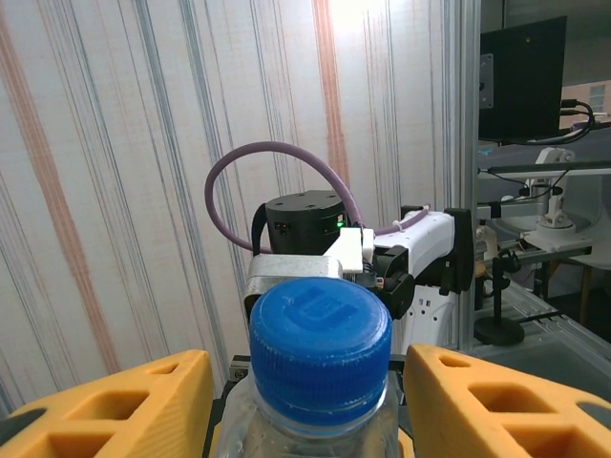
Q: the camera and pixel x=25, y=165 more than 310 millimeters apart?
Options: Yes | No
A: Yes
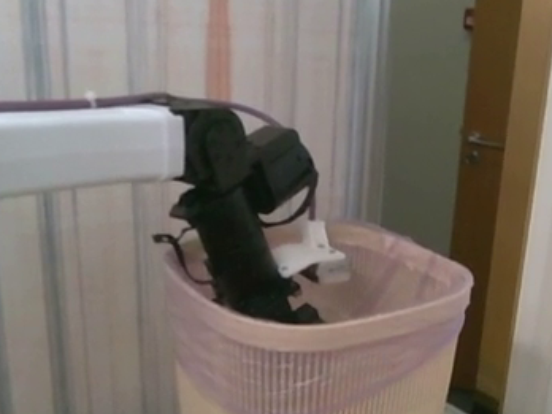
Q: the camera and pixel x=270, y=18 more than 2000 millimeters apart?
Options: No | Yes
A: No
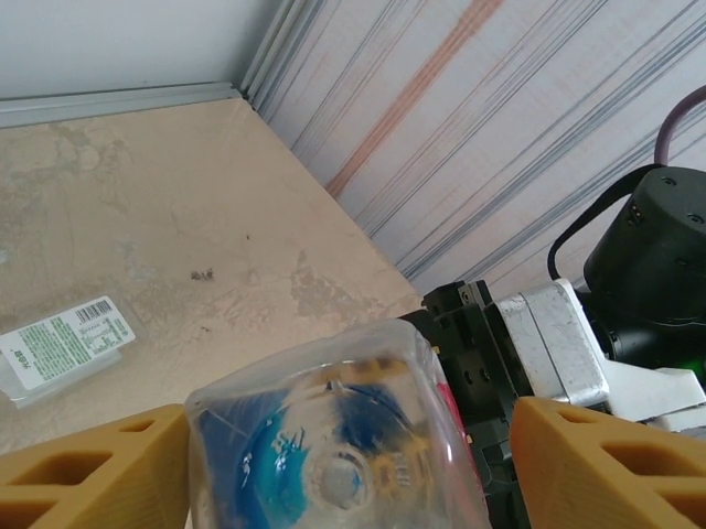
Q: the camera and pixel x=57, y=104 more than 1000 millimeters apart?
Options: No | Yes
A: No
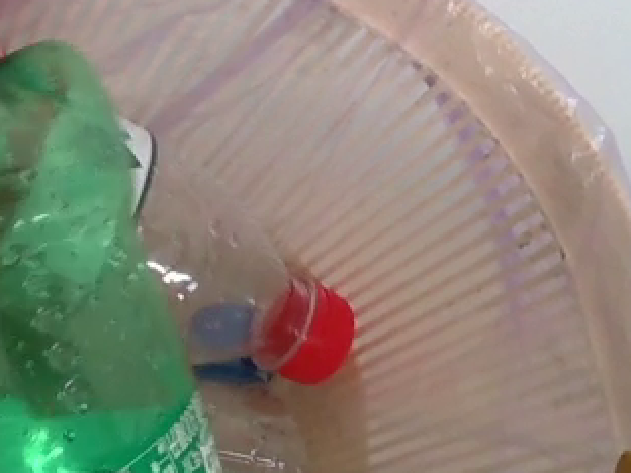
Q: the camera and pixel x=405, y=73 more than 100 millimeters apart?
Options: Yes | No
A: Yes
